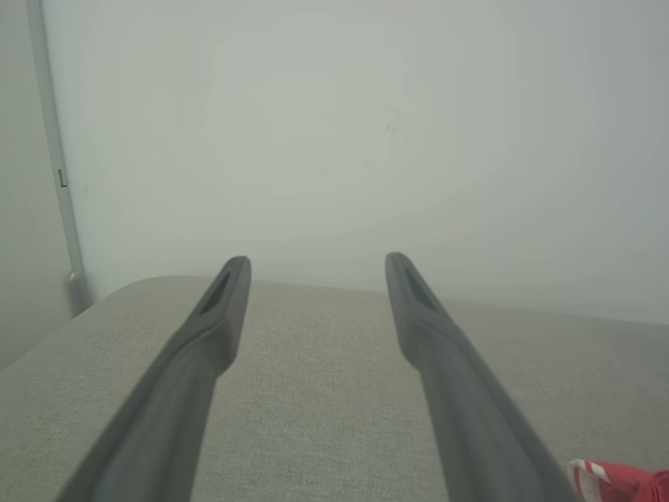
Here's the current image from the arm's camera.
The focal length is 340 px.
<question>Between pixel [40, 339] and the red shirt located at [642, 484], what's closest to the camera? Tell me briefly.</question>
<answer>The red shirt located at [642, 484] is nearer.</answer>
<question>Which is nearer to us in this shot, pixel [155, 308] or the bare cushion located at [308, 391]? Tell me briefly.</question>
<answer>The bare cushion located at [308, 391] is in front.</answer>
<question>What's the distance from my viewpoint to pixel [226, 358]? Tell me briefly.</question>
<answer>It's 3.3 inches away.</answer>
<question>I want to know how far pixel [372, 114] is from the camera. Tell me briefly.</question>
<answer>24.0 inches, roughly.</answer>
<question>what depth is pixel [493, 17] at
Tell me briefly.</question>
<answer>21.2 inches, roughly.</answer>
<question>Can you measure the bare cushion located at [308, 391] to the red shirt located at [642, 484]? Tell me briefly.</question>
<answer>I'd say 9.9 inches.</answer>
<question>What's the distance to pixel [652, 73] from the camera position? Tell me briefly.</question>
<answer>Pixel [652, 73] sits about 21.6 inches away.</answer>
